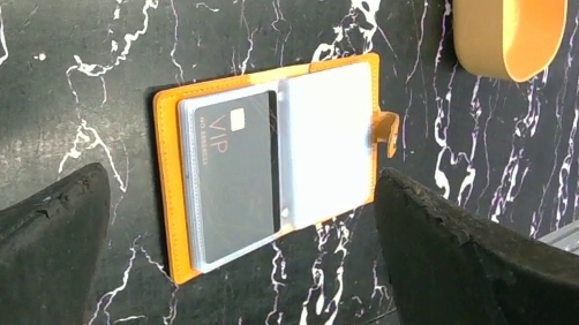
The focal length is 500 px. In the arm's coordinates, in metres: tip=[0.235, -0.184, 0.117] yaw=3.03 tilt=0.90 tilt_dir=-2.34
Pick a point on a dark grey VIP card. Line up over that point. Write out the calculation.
Dark grey VIP card: at (234, 203)
Going straight down, the gripper lands at: (105, 118)
Error right in the image ≈ 0.064 m
Error up in the image ≈ -0.052 m
Image right, in the arm's axes = (cos(yaw), sin(yaw)) = (cos(3.03), sin(3.03)) = (-0.994, 0.111)
Image up, in the arm's axes = (-sin(yaw), cos(yaw)) = (-0.111, -0.994)
Move = error right × image right + error up × image up = 0.064 × (-0.994, 0.111) + (-0.052) × (-0.111, -0.994) = (-0.058, 0.059) m
Goal = tip + move = (0.235, -0.184) + (-0.058, 0.059) = (0.177, -0.125) m
Distance to move = √((-0.058)² + 0.059²) = 0.083 m
Lined up before moving (within 0.02 m)? 0.083 ≥ 0.02, so no
